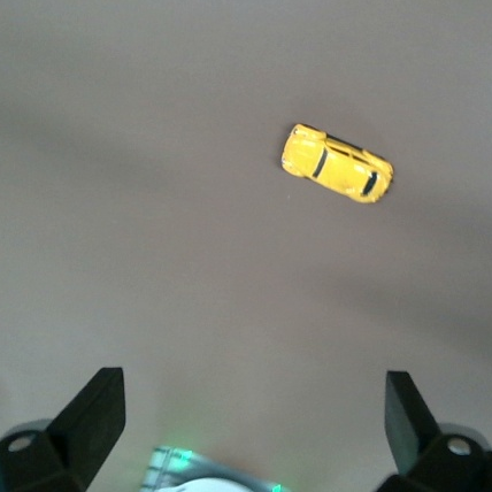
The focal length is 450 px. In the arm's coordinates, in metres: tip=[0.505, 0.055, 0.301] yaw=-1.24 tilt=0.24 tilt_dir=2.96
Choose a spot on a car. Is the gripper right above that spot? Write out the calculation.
Car: pixel (338, 162)
Where the gripper would land: (310, 180)
Error right in the picture ≈ 0.028 m
Error up in the picture ≈ 0.026 m
Picture right, in the arm's axes = (cos(yaw), sin(yaw)) = (cos(-1.24), sin(-1.24)) = (0.325, -0.946)
Picture up, in the arm's axes = (-sin(yaw), cos(yaw)) = (0.946, 0.325)
Move = error right × picture right + error up × picture up = 0.028 × (0.325, -0.946) + 0.026 × (0.946, 0.325) = (0.034, -0.018) m
New position = tip + move = (0.505, 0.055) + (0.034, -0.018) = (0.539, 0.037) m
Length of the move = √(0.034² + (-0.018)²) = 0.038 m
Lined up (within 0.02 m)? 0.038 ≥ 0.02, so no
